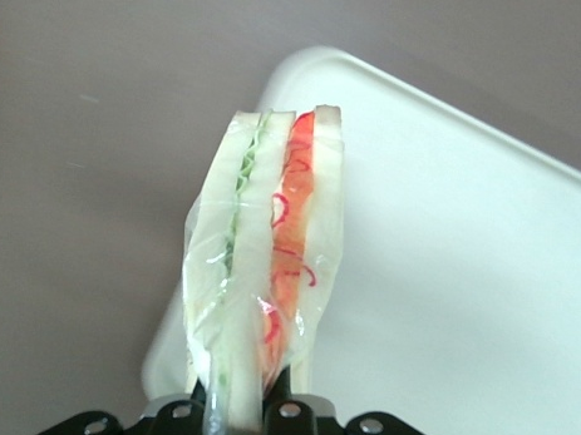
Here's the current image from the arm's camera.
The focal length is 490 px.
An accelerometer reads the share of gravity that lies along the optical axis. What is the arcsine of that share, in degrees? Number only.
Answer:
79
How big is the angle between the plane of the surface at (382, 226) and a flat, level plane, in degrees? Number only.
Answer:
1
